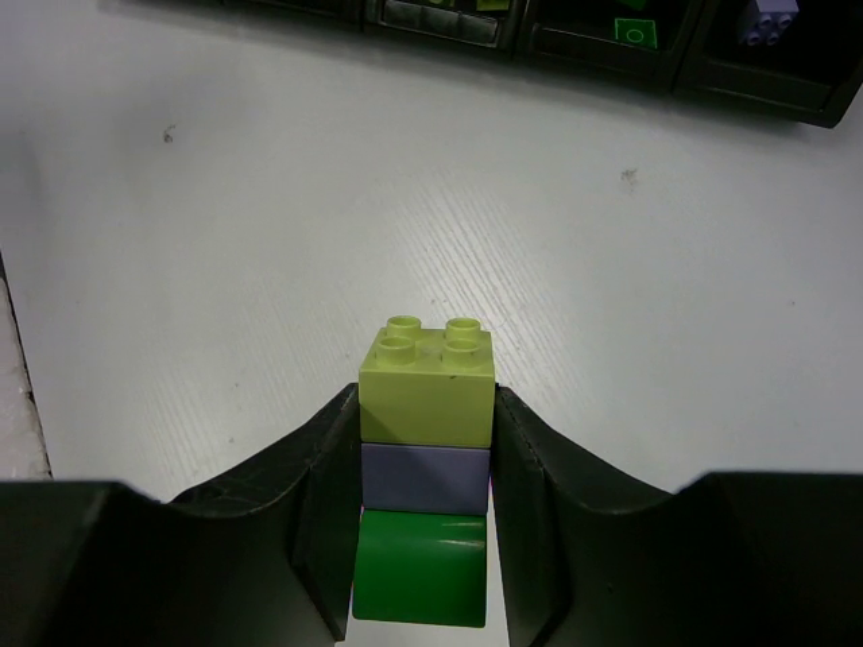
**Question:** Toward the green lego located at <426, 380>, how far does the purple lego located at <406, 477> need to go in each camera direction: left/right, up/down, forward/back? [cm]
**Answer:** 0.5cm to the right, 2.5cm up, 0.7cm back.

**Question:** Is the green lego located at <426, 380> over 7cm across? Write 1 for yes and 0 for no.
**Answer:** 0

